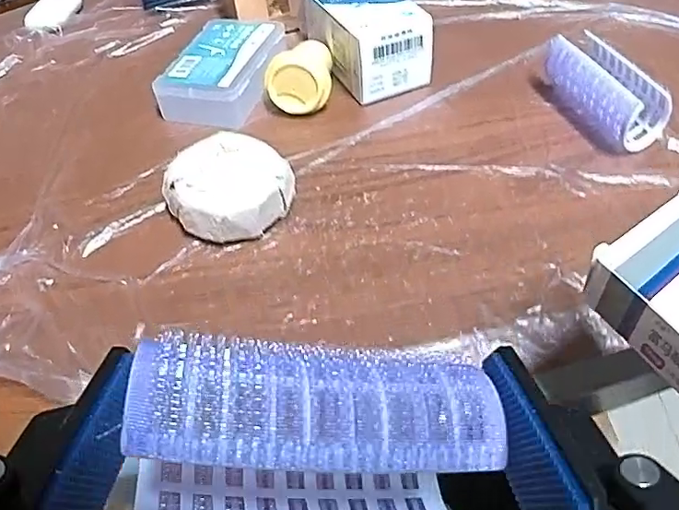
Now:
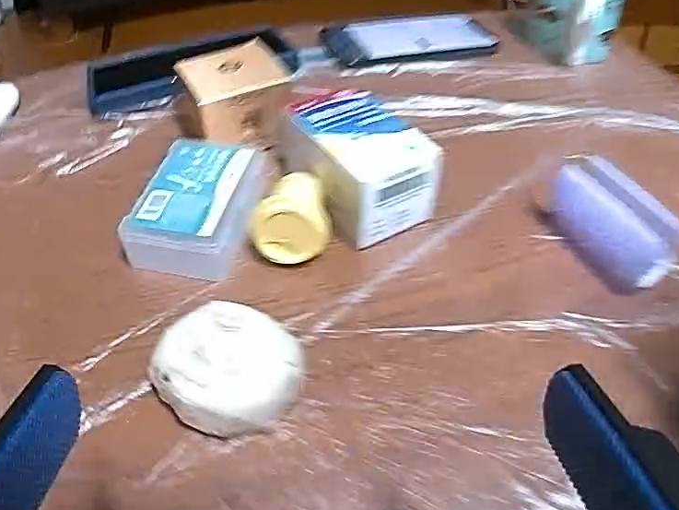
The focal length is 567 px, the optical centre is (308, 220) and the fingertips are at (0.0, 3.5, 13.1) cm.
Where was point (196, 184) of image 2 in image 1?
[222, 50]
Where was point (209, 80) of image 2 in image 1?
out of view
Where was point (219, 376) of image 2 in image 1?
[215, 183]
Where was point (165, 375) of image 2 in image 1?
[171, 185]
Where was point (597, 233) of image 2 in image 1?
[585, 98]
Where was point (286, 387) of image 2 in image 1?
[274, 198]
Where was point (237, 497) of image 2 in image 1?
[222, 293]
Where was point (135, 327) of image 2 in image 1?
[161, 164]
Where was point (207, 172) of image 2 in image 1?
[233, 41]
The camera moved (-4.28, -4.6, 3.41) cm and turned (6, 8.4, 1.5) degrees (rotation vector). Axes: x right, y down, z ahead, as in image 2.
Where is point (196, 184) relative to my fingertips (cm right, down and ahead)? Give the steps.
Match in image 1: (222, 50)
Lens distortion: too large to triangulate
Depth by eye ≈ 28.4 cm
Right of the camera = (x − centre x) × depth ÷ focal length = (196 − 308) × 28.4 ÷ 567 = -5.6 cm
Down from the camera = (y − centre y) × depth ÷ focal length = (184 − 220) × 28.4 ÷ 567 = -1.8 cm
From the fingertips = (right, down, depth) − fingertips = (-5.6, -1.8, 28.4) − (0.0, 3.5, 13.1) = (-5.6, -5.3, 15.3) cm
Between the fingers? no
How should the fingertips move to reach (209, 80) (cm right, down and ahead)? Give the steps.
Match in image 1: out of view, so can't triangulate
Depth by eye ≈ 32.3 cm
Right of the camera ≈ -5.8 cm
Down from the camera ≈ -8.2 cm
From the fingertips = (right, down, depth) − fingertips = (-5.8, -8.2, 32.3) − (0.0, 3.5, 13.1) = (-5.8, -11.7, 19.2) cm
Between the fingers? no
